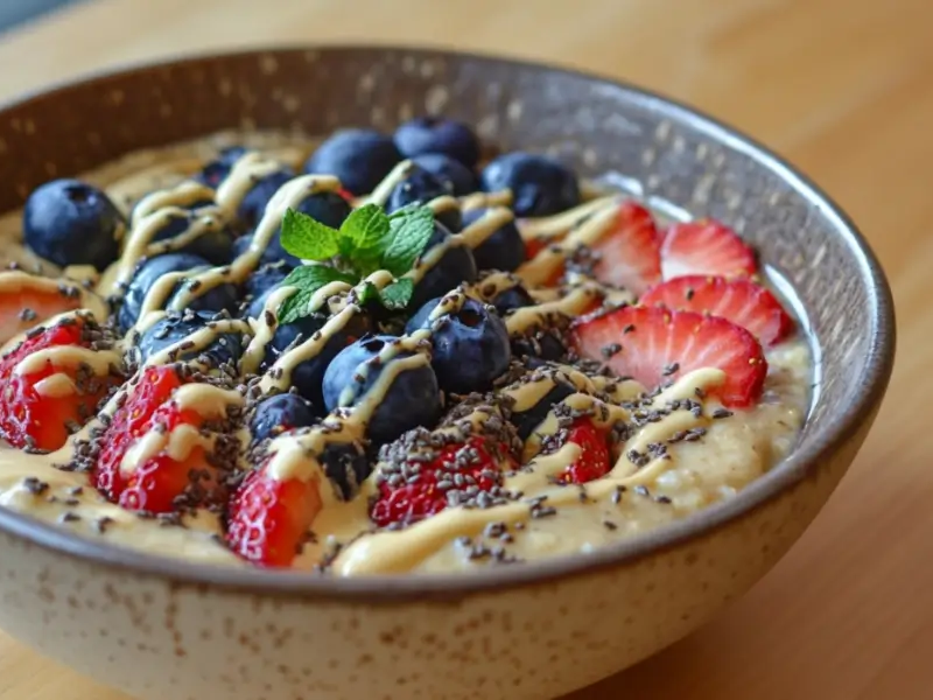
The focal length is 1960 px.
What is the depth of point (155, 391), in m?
0.282
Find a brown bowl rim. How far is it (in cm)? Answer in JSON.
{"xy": [397, 582], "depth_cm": 23.7}
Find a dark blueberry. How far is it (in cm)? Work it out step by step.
Location: (159, 271)
Edges: (124, 293), (233, 286)
Size in the image = sqrt((233 - 124)**2 + (293 - 286)**2) = 109 px
Actual size ~ 1.8 cm
Distance from the camera = focal length * actual size / size in the image = 1960 * 1.8 / 109 = 32.4 cm
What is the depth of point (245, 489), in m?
0.271
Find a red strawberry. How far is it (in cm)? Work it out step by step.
Location: (674, 349)
Edges: (572, 328), (765, 368)
Size in the image = sqrt((765 - 572)**2 + (368 - 328)**2) = 197 px
Actual size ~ 3.1 cm
Distance from the camera = focal length * actual size / size in the image = 1960 * 3.1 / 197 = 30.8 cm
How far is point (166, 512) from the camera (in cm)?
27.0
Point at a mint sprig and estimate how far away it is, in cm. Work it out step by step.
Location: (355, 253)
Edges: (281, 282), (434, 232)
Size in the image = sqrt((434 - 281)**2 + (282 - 232)**2) = 161 px
Actual size ~ 2.5 cm
Distance from the camera = focal length * actual size / size in the image = 1960 * 2.5 / 161 = 30.4 cm
